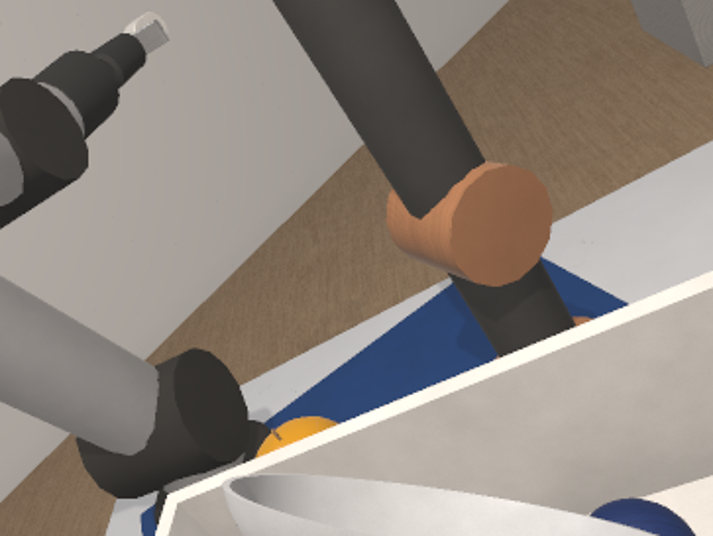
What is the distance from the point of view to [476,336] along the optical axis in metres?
0.628

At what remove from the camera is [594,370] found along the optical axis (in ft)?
1.252

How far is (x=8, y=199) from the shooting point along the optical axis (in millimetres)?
590

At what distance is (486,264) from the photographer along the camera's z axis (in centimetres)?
42.5

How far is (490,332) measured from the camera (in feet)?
1.570

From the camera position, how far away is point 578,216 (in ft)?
2.260

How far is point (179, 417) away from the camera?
1.730 ft
